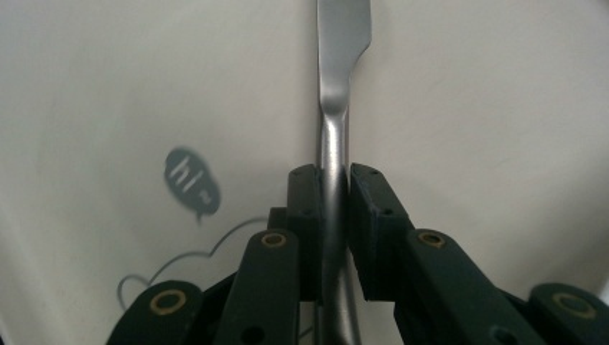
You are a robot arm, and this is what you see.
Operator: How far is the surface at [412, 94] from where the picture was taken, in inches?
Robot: 4.9 inches
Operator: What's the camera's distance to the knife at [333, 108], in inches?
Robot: 4.2 inches
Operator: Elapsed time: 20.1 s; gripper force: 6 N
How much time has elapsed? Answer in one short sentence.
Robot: The elapsed time is 20.1 s.
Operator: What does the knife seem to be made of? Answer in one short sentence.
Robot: The knife seems to be made of metal.
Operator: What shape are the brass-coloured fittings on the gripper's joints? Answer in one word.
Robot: Round
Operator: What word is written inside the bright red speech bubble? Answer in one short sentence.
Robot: The speech bubble is grey, not bright red, and it says "hi".
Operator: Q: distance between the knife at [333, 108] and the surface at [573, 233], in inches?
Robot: 3.9 inches
